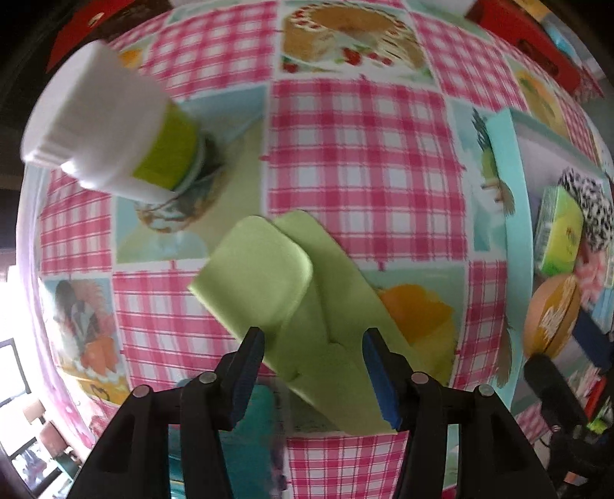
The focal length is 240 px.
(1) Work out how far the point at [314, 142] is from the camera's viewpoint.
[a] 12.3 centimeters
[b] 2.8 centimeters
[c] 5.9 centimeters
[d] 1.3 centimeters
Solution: [a] 12.3 centimeters
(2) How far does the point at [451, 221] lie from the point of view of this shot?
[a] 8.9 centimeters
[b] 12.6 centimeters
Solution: [b] 12.6 centimeters
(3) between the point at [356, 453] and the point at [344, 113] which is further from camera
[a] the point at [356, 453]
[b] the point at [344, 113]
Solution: [a] the point at [356, 453]
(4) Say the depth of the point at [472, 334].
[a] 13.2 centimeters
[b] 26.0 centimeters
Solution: [a] 13.2 centimeters
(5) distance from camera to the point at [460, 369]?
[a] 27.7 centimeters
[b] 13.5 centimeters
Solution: [b] 13.5 centimeters
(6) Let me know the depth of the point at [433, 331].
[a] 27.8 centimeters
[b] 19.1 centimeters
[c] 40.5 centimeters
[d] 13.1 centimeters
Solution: [d] 13.1 centimeters
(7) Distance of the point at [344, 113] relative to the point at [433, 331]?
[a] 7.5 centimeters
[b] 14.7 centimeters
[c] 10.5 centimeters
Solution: [b] 14.7 centimeters
